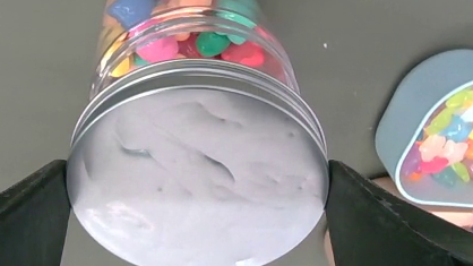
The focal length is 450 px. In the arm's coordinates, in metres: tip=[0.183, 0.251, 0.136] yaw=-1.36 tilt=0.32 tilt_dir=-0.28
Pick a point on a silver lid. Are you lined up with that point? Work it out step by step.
Silver lid: at (196, 207)
Going straight down, the gripper lands at: (200, 169)
Offset right in the picture ≈ -0.004 m
Offset up in the picture ≈ -0.001 m
Picture right, in the arm's axes = (cos(yaw), sin(yaw)) = (cos(-1.36), sin(-1.36)) = (0.209, -0.978)
Picture up, in the arm's axes = (-sin(yaw), cos(yaw)) = (0.978, 0.209)
Move = offset right × picture right + offset up × picture up = -0.004 × (0.209, -0.978) + (-0.001) × (0.978, 0.209) = (-0.002, 0.004) m
Target = tip + move = (0.183, 0.251) + (-0.002, 0.004) = (0.181, 0.255) m
Distance to move = √((-0.002)² + 0.004²) = 0.004 m
Lined up (within 0.02 m)? 0.004 < 0.02, so yes
